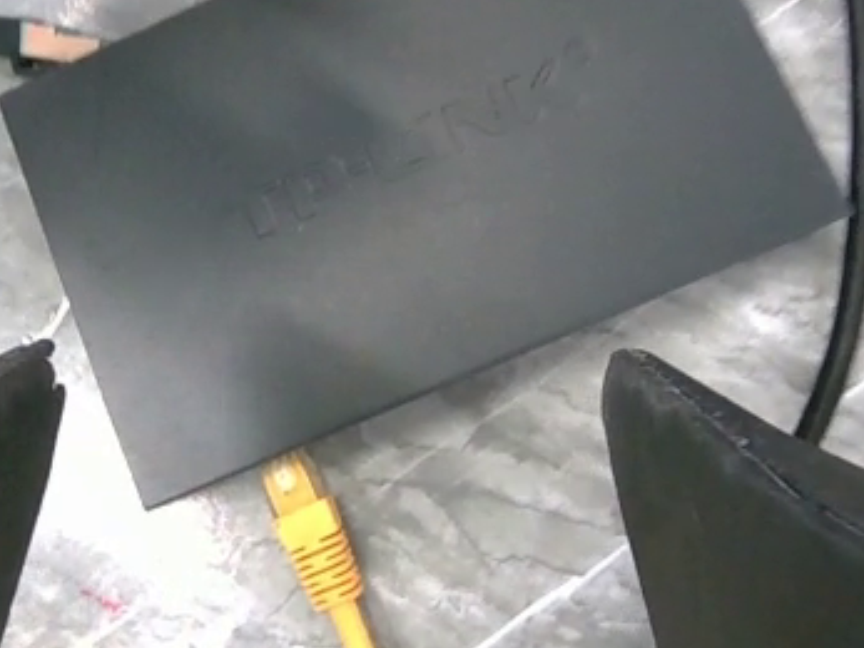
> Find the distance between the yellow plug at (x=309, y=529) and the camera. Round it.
Somewhere near 0.21 m.
